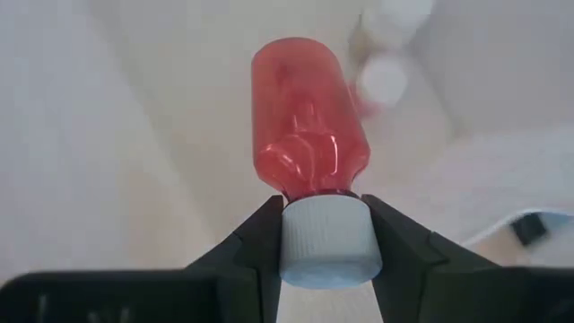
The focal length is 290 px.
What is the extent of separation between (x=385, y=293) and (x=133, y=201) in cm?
28.6

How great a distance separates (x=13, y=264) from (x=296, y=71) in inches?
13.94

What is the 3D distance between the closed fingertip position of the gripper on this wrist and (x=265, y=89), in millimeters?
51

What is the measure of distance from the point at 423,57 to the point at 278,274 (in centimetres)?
31.6

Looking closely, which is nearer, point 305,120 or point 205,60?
point 305,120

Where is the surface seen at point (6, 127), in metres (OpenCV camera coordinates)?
(-0.285, -0.034, 0.292)

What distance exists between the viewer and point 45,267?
288 mm

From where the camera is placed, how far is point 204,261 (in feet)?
0.197

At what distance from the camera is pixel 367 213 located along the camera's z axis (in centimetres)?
8.5

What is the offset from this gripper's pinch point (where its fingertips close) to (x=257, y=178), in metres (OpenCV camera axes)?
(-0.041, 0.000, 0.194)

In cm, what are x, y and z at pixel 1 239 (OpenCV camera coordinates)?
(-28.5, 7.8, 28.7)

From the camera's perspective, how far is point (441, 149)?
310 millimetres

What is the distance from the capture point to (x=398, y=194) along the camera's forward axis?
0.304 metres

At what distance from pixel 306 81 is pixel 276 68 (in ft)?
0.052

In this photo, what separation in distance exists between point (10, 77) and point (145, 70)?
13.5 cm

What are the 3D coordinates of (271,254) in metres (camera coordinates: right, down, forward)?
(-0.004, 0.023, 0.072)

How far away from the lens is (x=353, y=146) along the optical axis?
0.322 feet

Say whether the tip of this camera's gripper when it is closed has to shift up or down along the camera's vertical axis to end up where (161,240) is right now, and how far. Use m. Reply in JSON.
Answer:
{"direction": "down", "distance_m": 0.062}

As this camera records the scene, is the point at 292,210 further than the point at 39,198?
No

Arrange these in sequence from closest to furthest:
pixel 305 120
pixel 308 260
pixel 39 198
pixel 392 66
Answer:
1. pixel 308 260
2. pixel 305 120
3. pixel 392 66
4. pixel 39 198

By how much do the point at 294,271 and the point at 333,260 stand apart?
0.011 metres

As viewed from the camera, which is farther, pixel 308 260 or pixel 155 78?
pixel 155 78

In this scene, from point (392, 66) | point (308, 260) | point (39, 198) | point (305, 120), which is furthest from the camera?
point (39, 198)

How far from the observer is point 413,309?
2.50 inches

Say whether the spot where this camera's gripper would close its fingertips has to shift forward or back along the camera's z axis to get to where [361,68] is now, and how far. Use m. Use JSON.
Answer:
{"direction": "forward", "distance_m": 0.136}

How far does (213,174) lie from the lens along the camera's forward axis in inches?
11.85

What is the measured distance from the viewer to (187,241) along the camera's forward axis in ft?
0.975
